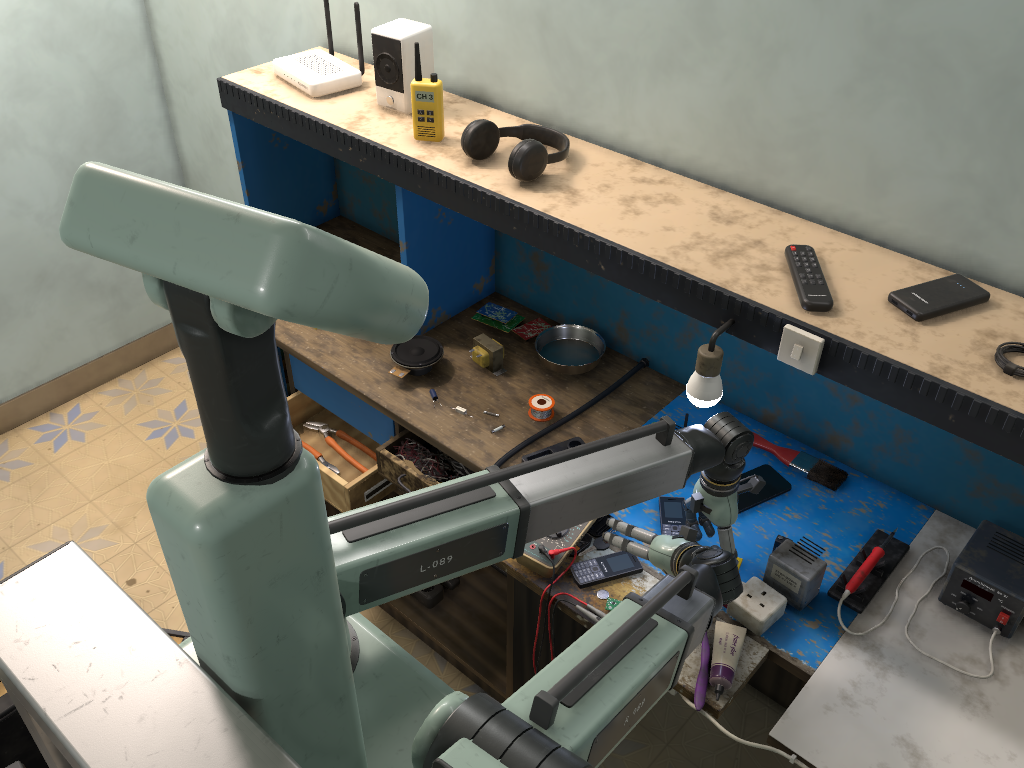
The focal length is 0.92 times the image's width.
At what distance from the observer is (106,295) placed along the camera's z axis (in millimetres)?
3039

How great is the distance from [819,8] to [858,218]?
0.334 meters

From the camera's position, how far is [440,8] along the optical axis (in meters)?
1.948

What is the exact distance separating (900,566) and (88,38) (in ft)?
8.168

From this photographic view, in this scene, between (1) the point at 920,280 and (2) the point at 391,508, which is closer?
(2) the point at 391,508

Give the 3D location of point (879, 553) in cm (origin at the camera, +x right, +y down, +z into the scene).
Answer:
(59.9, 27.6, 153.5)

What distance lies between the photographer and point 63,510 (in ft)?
8.858

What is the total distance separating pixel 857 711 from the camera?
1353mm

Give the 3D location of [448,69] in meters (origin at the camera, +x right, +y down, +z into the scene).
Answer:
(-0.136, -0.673, 2.015)

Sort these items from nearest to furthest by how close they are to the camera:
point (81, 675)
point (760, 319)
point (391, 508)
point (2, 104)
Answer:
point (81, 675) < point (391, 508) < point (760, 319) < point (2, 104)

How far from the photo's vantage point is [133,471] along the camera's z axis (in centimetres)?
282.9

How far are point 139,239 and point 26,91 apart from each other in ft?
7.985

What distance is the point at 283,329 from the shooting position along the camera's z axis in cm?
209.5

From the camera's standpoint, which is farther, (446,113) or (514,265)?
(514,265)

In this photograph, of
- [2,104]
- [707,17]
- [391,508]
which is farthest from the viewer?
[2,104]

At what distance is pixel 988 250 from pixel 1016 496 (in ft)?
1.392

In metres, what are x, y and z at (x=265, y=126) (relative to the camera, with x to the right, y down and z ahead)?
(-0.534, -0.558, 2.042)

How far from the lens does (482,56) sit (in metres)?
1.931

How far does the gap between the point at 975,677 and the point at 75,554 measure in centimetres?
124.4

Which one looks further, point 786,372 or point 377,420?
point 377,420

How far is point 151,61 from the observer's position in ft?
9.259

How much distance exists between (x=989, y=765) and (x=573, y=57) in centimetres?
134.9

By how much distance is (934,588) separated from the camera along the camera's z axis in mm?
1531
